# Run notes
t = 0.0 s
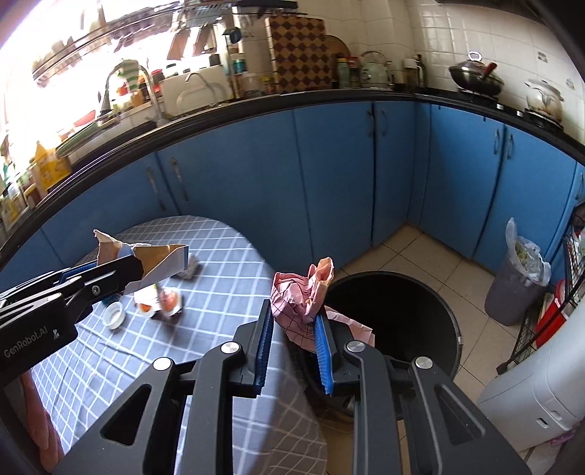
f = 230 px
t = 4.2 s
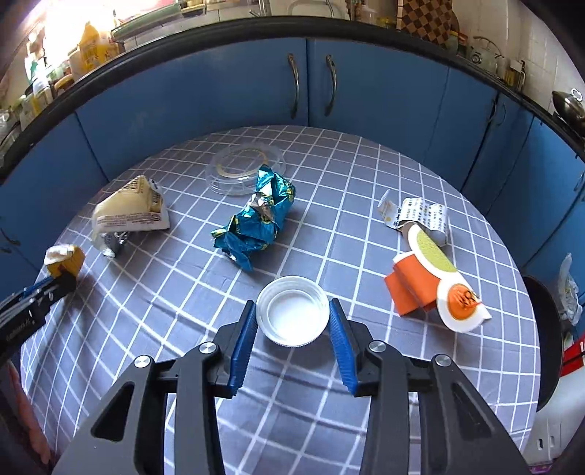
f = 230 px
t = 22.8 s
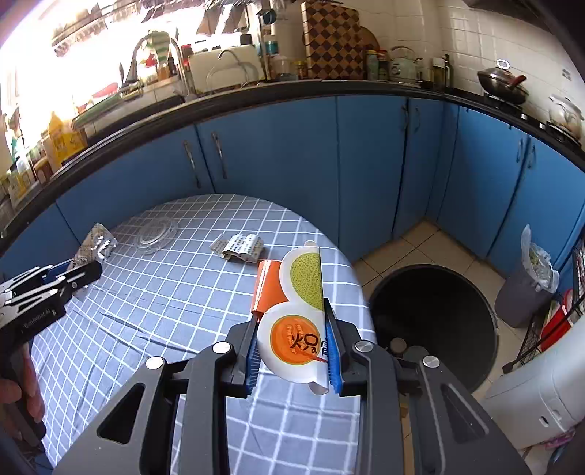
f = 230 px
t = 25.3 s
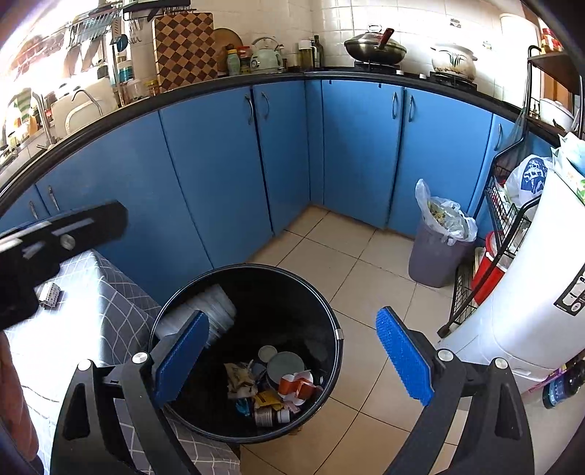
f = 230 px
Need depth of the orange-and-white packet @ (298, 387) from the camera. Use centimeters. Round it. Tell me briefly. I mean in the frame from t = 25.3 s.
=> 33 cm.
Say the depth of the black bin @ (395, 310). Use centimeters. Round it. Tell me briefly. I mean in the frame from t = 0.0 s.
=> Roughly 35 cm from the viewpoint.
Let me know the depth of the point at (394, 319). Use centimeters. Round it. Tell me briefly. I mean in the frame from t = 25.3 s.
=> Estimated at 9 cm.
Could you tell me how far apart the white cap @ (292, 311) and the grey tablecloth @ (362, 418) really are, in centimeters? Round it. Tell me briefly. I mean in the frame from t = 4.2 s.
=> Around 8 cm.
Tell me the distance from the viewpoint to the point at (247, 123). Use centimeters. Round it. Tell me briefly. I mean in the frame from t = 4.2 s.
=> The camera is 32 cm from the point at (247, 123).
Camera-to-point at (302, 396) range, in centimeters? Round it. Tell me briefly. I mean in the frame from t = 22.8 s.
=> Somewhere near 15 cm.
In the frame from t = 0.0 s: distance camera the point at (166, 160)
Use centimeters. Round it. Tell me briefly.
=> Estimated at 43 cm.
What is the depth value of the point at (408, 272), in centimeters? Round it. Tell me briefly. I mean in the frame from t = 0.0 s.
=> 100 cm or so.
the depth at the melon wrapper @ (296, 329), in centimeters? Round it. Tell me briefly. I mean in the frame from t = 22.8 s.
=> The melon wrapper @ (296, 329) sits about 9 cm away.
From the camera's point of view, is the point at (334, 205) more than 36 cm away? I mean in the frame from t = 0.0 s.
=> Yes
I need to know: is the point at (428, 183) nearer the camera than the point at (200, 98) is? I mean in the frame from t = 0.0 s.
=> No
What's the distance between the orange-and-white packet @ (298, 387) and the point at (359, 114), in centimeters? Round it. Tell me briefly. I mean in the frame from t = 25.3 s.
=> Straight line: 99 cm.
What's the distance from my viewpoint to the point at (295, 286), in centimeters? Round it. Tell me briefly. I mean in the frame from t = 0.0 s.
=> It's 12 cm away.
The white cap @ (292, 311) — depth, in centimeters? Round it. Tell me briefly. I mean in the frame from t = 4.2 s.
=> It's 13 cm away.
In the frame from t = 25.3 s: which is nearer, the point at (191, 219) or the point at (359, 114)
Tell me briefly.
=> That would be the point at (191, 219).
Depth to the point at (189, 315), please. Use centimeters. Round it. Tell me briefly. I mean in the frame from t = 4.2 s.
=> It's 14 cm away.
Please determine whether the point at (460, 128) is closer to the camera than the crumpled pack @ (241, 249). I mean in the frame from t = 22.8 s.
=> No
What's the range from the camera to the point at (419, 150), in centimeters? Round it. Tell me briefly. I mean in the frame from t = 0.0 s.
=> Depth: 93 cm.
